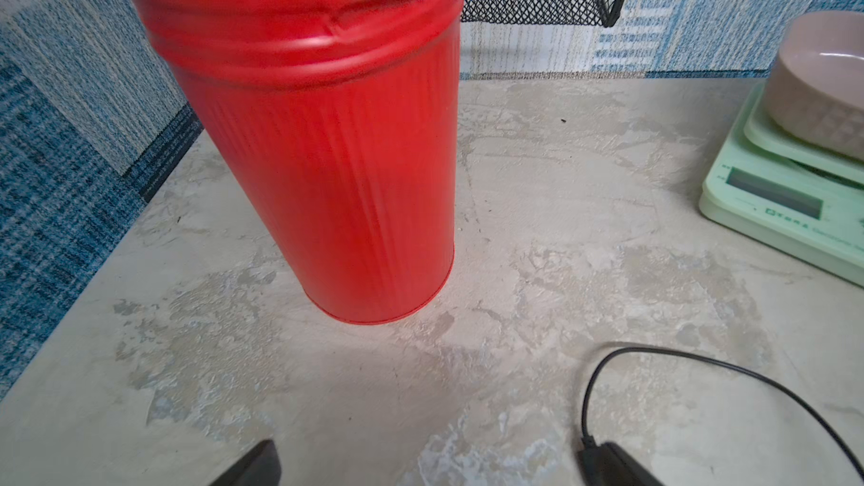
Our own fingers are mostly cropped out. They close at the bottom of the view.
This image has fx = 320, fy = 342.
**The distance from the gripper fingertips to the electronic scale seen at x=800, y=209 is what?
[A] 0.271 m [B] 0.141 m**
[A] 0.271 m

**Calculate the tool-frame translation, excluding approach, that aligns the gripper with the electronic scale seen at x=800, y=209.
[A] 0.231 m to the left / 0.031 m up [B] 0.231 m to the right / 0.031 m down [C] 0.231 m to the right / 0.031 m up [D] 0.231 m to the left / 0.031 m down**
[C] 0.231 m to the right / 0.031 m up

